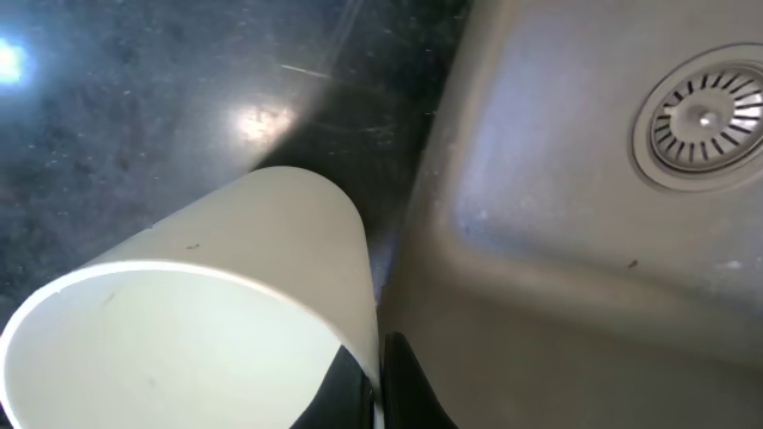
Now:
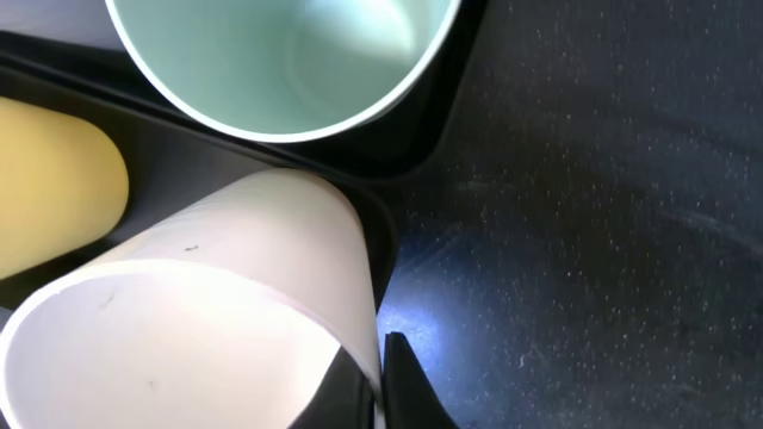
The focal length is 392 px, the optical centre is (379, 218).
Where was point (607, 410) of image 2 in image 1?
out of view
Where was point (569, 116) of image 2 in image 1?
out of view
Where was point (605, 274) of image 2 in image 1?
out of view
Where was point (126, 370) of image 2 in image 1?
moved
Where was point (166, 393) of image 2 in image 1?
moved
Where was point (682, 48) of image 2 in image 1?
out of view
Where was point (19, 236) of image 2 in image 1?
out of view
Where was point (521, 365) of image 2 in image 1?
out of view
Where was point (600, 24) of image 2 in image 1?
out of view
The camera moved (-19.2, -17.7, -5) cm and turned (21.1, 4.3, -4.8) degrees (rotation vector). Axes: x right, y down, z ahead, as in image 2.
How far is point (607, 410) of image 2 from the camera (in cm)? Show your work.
Match in image 1: out of view, so can't triangulate
Estimated depth ≈ 16.7 cm
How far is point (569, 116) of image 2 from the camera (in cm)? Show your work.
Match in image 1: out of view, so can't triangulate
Estimated depth ≈ 15.1 cm
